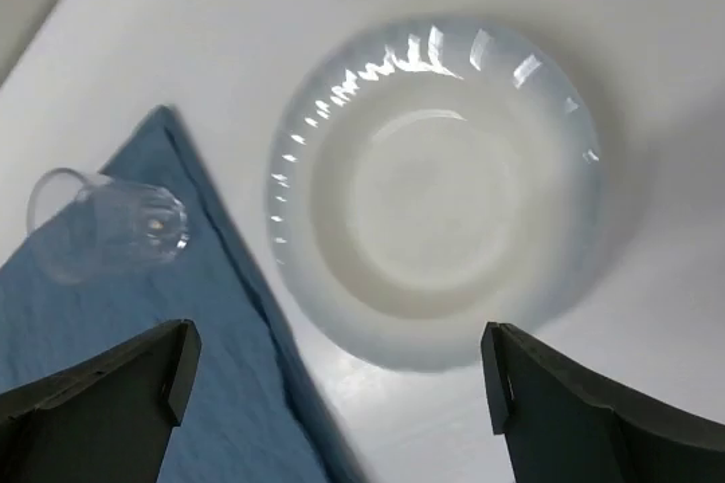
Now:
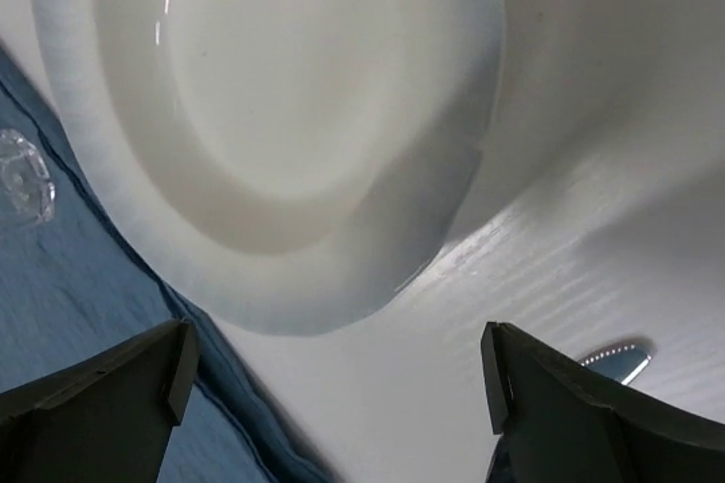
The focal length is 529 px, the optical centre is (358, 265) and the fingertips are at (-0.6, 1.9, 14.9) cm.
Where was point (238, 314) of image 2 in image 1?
[373, 354]
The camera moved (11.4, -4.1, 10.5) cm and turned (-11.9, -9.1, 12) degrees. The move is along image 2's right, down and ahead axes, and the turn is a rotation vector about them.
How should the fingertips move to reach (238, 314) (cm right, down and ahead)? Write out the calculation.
Match in image 1: (373, 354)
Lens distortion: small
Without the rotation = (373, 354) rotated by (11.9, 9.1, -12) degrees = (464, 231)
Disparity in x = 464 − 238 = 226 px
Pixels from centre = 464 − 358 = 106 px
Depth = (focal length × move right − pixels from centre × move ahead) / disparity = (529 × 11.4 − 106 × 10.5) / 226 = (6030.6 − 1113) / 226 = 4917.6 / 226 = 21.8 cm
Right of the camera = (x − centre x) × depth / focal length = (238 − 358) × 21.8 / 529 = -4.9 cm
Down from the camera = (y − centre y) × depth / focal length = (314 − 265) × 21.8 / 529 = 2.0 cm
Offset = (right, down, depth) − fingertips = (-4.9, 2.0, 21.8) − (-0.6, 1.9, 14.9) = (-4.3, 0.1, 6.9) cm
Between the fingers? no
